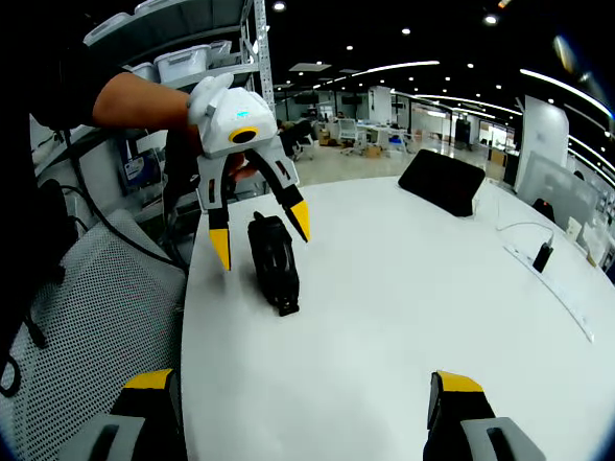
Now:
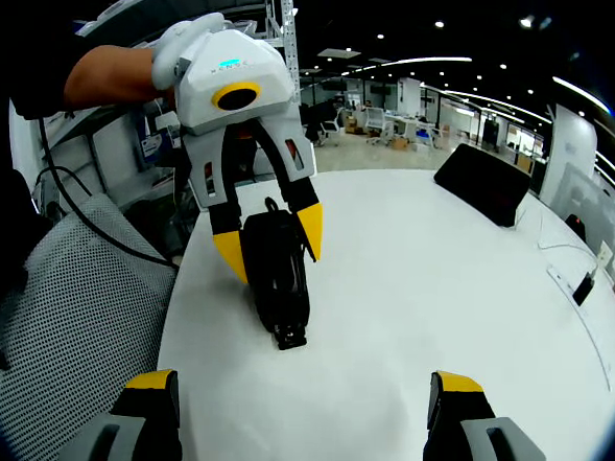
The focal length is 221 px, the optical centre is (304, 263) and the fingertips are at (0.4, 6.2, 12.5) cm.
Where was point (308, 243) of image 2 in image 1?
[300, 228]
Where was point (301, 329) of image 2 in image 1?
[295, 299]
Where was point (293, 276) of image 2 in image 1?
[286, 258]
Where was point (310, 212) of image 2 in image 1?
[299, 207]
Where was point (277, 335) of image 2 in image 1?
[277, 304]
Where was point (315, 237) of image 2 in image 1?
[305, 225]
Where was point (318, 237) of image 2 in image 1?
[307, 225]
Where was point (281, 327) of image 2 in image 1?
[279, 299]
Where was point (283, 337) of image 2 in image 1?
[282, 305]
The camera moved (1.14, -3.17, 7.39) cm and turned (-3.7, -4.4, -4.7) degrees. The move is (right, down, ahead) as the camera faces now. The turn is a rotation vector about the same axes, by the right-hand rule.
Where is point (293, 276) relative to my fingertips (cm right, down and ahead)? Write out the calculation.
Same point in image 1: (286, 258)
Lens distortion: small
With the camera's turn undone = (286, 258) rotated by (3.7, 4.4, 4.7) degrees = (304, 243)
Disparity in y = 243 - 276 = -33 px
Pixels from centre = 243 - 263 = -20 px
Depth = (focal length * move down - pixels from centre * move ahead) / disparity = (221 * (-3.17) - (-20) * 7.39) / (-33) = (-700.57 - (-147.8)) / (-33) = -552.77 / (-33) = 16.8 cm
Right of the camera = (x - centre x) * depth / focal length = (293 - 304) * 16.8 / 221 = -0.8 cm
Down from the camera = (y - centre y) * depth / focal length = (276 - 263) * 16.8 / 221 = 1.0 cm
Offset = (right, down, depth) - fingertips = (-0.8, 1.0, 16.8) - (0.4, 6.2, 12.5) = (-1.2, -5.2, 4.3) cm
Between the fingers? no
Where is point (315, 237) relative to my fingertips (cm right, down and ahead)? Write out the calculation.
Same point in image 1: (305, 225)
Lens distortion: too large to triangulate
Depth: about 17.9 cm
Right of the camera = (x - centre x) * depth / focal length = (315 - 304) * 17.9 / 221 = 0.9 cm
Down from the camera = (y - centre y) * depth / focal length = (237 - 263) * 17.9 / 221 = -2.1 cm
Offset = (right, down, depth) - fingertips = (0.9, -2.1, 17.9) - (0.4, 6.2, 12.5) = (0.5, -8.3, 5.4) cm
Between the fingers? no
